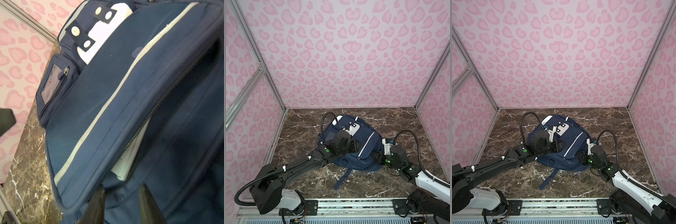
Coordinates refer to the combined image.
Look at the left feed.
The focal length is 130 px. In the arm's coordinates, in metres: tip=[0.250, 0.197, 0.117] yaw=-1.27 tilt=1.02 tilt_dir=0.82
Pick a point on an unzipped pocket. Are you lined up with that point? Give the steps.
Unzipped pocket: at (188, 103)
Going straight down, the gripper lands at: (149, 176)
Error right in the picture ~ 0.046 m
Error up in the picture ~ 0.062 m
Picture right, in the arm's axes = (cos(yaw), sin(yaw)) = (cos(-1.27), sin(-1.27)) = (0.296, -0.955)
Picture up, in the arm's axes = (-sin(yaw), cos(yaw)) = (0.955, 0.296)
Move = error right * picture right + error up * picture up = 0.046 * (0.296, -0.955) + 0.062 * (0.955, 0.296) = (0.073, -0.026) m
Target = tip + move = (0.250, 0.197) + (0.073, -0.026) = (0.323, 0.171) m
Length of the move = sqrt(0.073**2 + (-0.026)**2) = 0.077 m
Lined up (within 0.02 m)? 0.077 >= 0.02, so no
